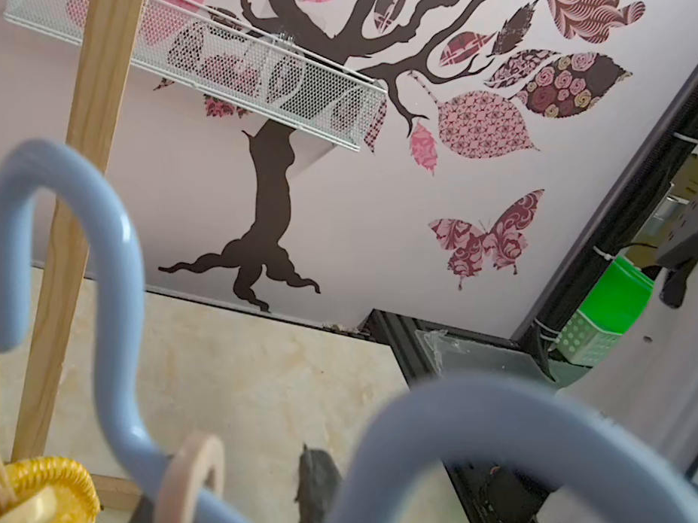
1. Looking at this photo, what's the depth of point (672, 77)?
80.1 cm
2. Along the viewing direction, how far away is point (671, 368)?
32.1 cm
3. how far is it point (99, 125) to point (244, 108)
41.2 cm
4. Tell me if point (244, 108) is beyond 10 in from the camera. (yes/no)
Yes
